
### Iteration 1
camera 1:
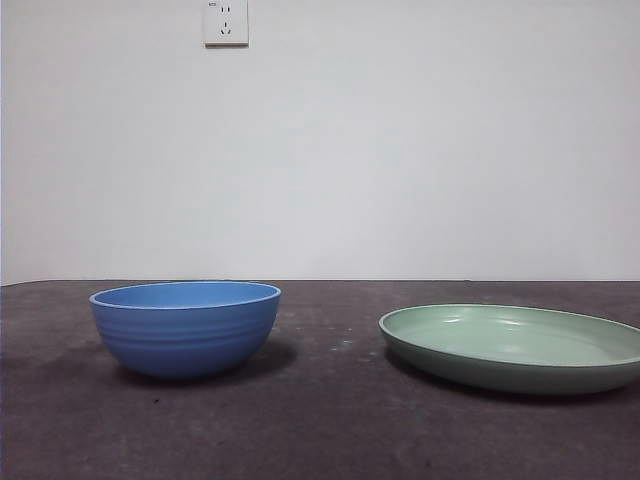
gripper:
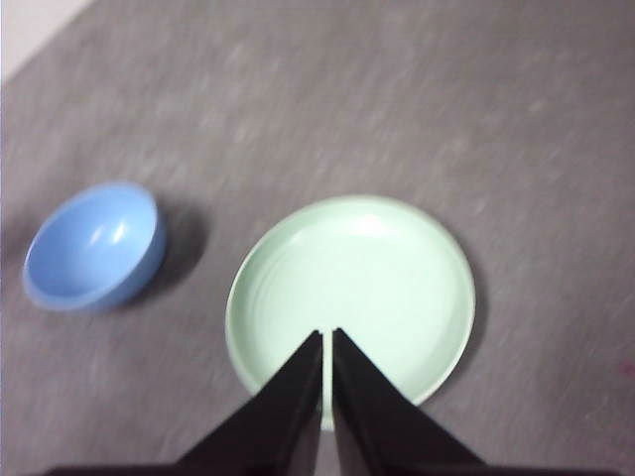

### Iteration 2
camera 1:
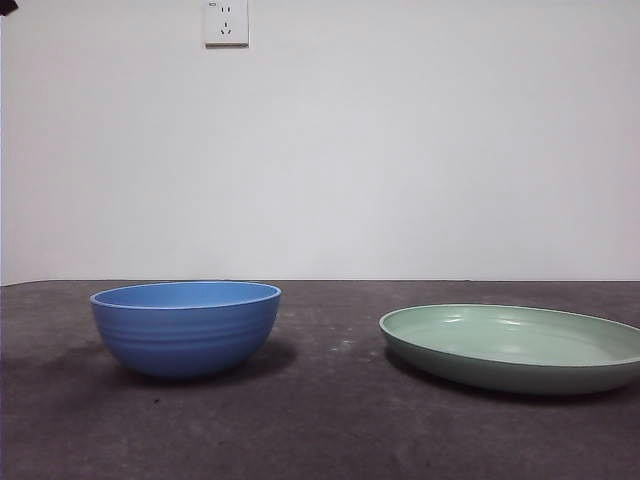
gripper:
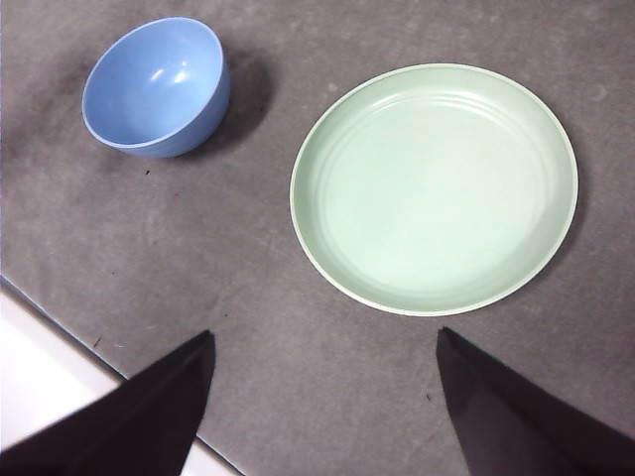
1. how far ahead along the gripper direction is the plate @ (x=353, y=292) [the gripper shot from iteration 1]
24.1 cm
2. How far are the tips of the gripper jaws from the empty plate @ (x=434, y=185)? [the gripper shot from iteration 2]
24.8 cm
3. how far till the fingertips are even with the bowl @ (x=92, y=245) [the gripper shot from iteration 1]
34.3 cm
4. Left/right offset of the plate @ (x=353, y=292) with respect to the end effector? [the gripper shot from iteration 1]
right: 2.4 cm
